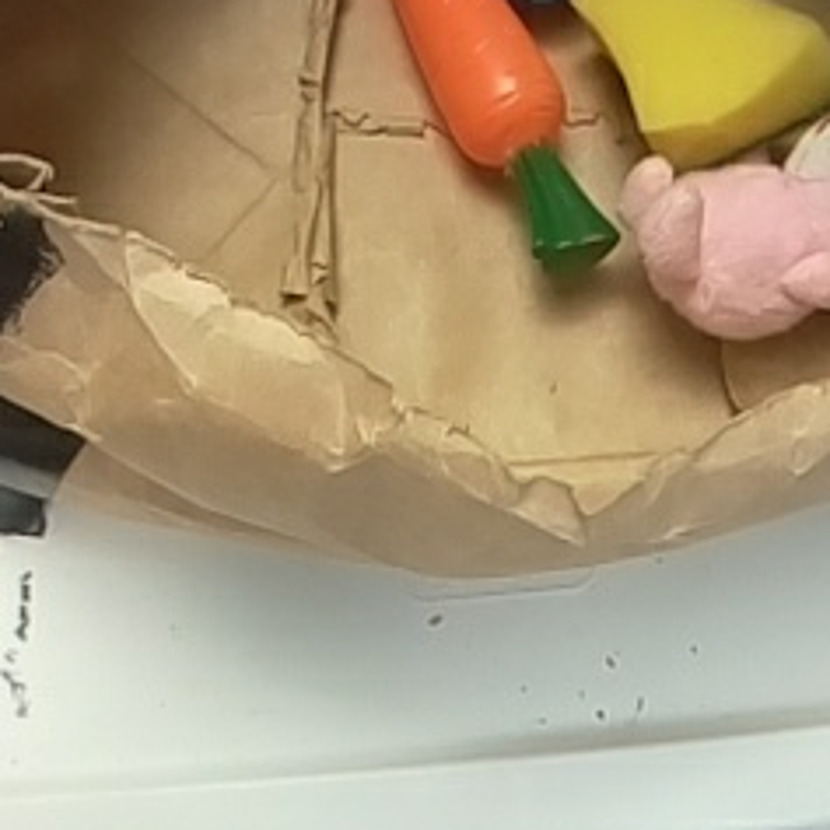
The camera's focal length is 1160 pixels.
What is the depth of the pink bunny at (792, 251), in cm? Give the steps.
Physical size ≈ 3.9 cm
Edge pixels: (791, 328), (794, 153)
Size in pixels = sqrt((794 - 791)^2 + (328 - 153)^2) = 175 px
Depth = focal length * physical size / size in pixels = 1160 * 3.9 / 175 = 25.9 cm
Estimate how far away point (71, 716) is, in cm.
27.2
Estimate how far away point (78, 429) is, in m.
0.19
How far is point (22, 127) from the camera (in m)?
0.28
